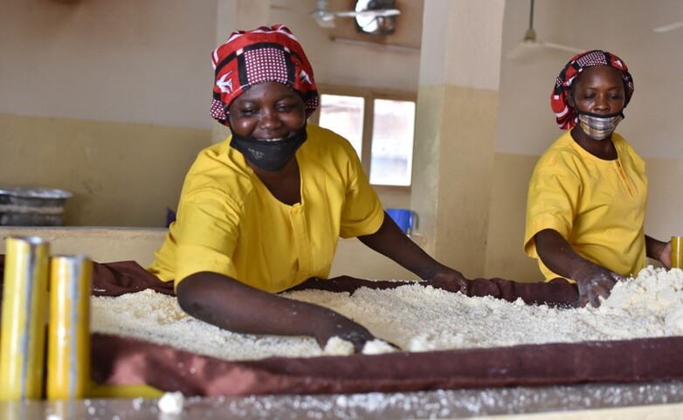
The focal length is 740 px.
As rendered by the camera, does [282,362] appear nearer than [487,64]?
Yes

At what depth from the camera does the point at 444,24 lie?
4246mm

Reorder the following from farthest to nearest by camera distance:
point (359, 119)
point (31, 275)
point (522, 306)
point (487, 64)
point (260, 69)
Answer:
point (359, 119) > point (487, 64) > point (522, 306) > point (260, 69) > point (31, 275)

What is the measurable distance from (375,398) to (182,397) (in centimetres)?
33

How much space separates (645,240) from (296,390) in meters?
2.01

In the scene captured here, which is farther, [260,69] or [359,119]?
[359,119]

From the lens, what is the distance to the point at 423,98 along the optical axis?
14.5 feet

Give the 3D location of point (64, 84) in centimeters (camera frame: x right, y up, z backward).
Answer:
(-240, 109, -642)

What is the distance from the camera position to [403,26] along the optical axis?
7699mm

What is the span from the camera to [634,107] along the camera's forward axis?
24.0 feet

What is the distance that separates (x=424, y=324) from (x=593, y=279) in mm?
672

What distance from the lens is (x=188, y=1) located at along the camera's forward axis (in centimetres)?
685

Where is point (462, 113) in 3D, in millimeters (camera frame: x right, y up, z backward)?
(704, 559, -4312)

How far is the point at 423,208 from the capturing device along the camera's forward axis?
4.42m

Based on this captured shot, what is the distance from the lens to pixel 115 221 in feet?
22.1

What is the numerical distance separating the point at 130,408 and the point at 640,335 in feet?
4.20

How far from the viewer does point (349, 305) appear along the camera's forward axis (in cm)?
215

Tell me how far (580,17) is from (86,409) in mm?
7834

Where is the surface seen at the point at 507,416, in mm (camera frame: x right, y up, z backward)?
(286, -358, -1280)

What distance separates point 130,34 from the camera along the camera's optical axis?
6648mm

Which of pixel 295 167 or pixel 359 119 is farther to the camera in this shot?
pixel 359 119

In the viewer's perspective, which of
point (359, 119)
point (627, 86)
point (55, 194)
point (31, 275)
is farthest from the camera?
point (359, 119)

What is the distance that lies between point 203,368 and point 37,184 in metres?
5.66
